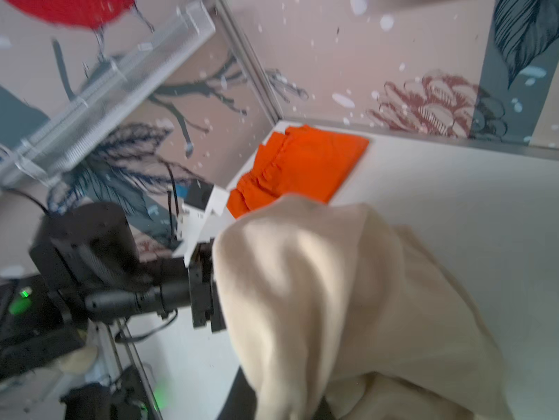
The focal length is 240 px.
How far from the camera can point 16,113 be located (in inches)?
16.92

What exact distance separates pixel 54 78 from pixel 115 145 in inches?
5.89

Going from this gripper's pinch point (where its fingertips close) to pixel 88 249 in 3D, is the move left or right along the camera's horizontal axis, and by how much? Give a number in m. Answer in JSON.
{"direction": "left", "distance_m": 0.159}

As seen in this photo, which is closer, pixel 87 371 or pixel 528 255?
pixel 528 255

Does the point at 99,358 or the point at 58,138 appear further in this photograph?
the point at 99,358

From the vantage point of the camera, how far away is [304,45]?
1.844 feet

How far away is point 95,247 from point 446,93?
1.930 ft

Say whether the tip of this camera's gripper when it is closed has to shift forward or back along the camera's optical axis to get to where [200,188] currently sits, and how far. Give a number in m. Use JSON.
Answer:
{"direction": "forward", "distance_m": 0.170}

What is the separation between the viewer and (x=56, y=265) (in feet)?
0.665

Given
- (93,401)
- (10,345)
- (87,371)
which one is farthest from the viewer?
(87,371)

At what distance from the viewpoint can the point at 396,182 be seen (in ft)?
1.561

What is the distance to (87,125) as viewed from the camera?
0.466m

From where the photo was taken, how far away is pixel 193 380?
1.454 feet

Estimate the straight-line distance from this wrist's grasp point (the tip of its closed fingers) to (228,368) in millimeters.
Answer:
407

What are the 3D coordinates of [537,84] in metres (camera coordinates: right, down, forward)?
(0.394, -0.180, 0.362)

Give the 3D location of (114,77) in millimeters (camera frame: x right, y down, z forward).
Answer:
(-343, -256, 478)

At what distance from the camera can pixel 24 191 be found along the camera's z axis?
46.9 cm

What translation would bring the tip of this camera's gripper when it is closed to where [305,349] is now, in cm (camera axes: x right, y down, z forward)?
(1.0, -1.1, -2.5)

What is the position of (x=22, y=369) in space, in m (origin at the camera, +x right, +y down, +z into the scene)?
(-0.233, 0.135, 0.211)

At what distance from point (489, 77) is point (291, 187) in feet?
1.308

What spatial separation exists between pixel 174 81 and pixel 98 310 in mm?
544

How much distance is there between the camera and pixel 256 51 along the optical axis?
0.672m

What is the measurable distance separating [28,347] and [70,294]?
0.158ft

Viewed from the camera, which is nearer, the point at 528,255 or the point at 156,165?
the point at 528,255

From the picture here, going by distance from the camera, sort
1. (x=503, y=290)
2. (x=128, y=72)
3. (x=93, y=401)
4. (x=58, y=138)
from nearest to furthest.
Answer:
(x=503, y=290) → (x=93, y=401) → (x=58, y=138) → (x=128, y=72)

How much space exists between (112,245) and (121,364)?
48.2cm

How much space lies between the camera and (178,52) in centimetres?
50.7
